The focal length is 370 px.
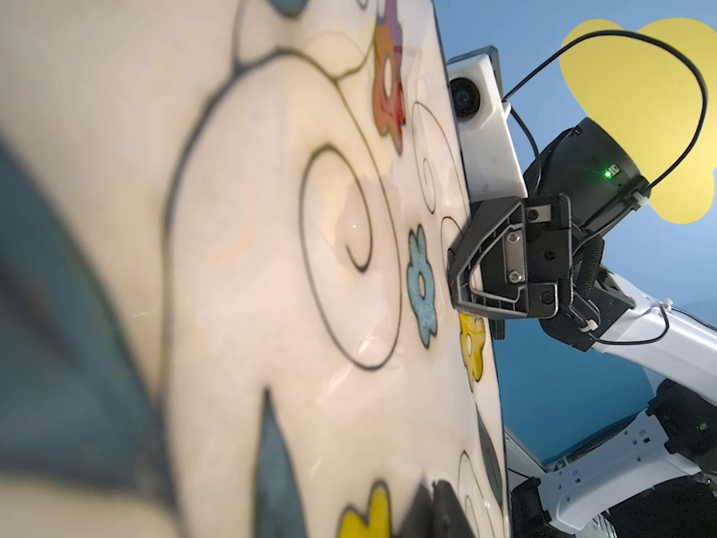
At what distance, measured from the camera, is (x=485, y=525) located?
0.127 metres

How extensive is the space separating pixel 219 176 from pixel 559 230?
203mm

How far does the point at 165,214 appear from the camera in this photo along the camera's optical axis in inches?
1.83

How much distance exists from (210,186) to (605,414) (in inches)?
38.63

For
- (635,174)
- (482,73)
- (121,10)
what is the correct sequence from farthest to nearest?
(635,174) → (482,73) → (121,10)

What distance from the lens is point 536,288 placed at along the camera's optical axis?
19.9 centimetres

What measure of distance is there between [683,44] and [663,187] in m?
0.197

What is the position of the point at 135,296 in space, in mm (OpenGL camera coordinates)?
(-25, -3, -45)

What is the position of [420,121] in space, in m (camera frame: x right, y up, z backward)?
(0.024, 0.052, -0.139)

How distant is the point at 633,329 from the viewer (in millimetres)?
292

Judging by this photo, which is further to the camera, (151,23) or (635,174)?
(635,174)

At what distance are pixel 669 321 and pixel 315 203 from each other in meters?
0.364

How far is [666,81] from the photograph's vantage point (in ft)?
1.710

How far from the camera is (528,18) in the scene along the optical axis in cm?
54.1

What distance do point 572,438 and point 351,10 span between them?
0.991 metres

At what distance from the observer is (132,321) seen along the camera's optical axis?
4.5cm

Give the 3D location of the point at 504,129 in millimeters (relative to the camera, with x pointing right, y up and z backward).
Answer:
(81, 72, -197)

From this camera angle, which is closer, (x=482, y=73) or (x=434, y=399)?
(x=434, y=399)

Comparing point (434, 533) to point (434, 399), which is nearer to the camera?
point (434, 533)

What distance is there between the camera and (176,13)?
50mm

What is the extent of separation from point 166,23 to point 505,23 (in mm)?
649

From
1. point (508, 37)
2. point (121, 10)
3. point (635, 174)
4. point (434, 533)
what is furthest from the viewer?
point (508, 37)

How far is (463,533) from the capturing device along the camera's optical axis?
69 mm
